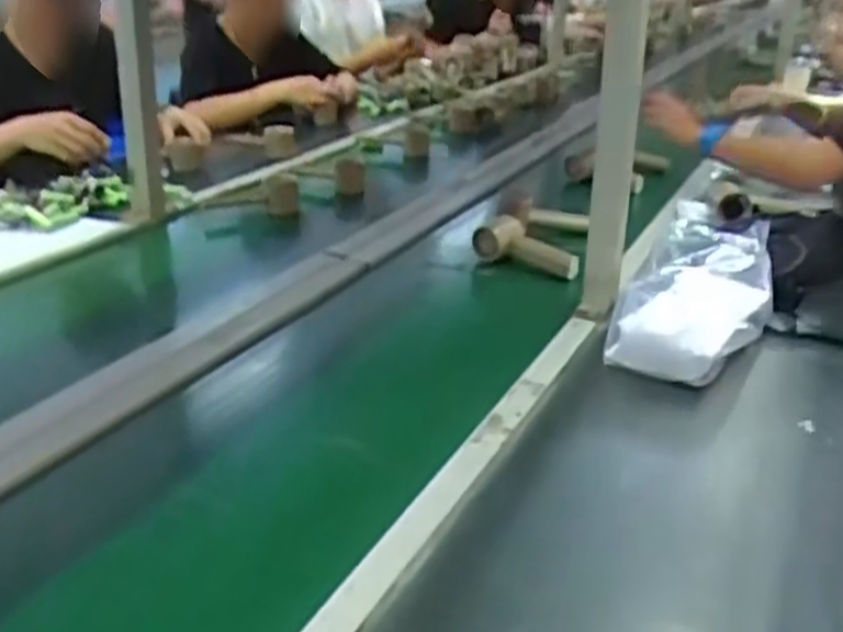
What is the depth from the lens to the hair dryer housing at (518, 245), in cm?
119.3
